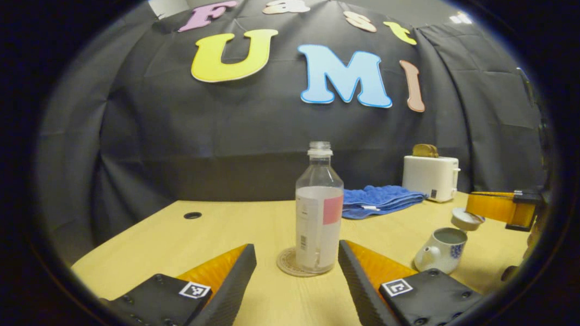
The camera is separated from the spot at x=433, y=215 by 353 millimeters.
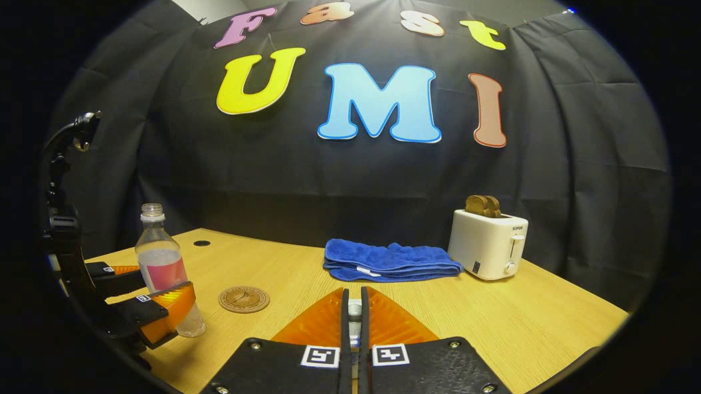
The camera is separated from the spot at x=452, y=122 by 597 millimeters.
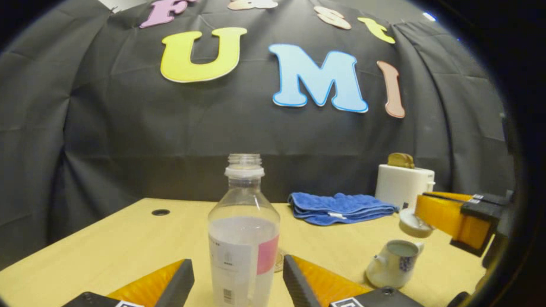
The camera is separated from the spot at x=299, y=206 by 542 millimeters.
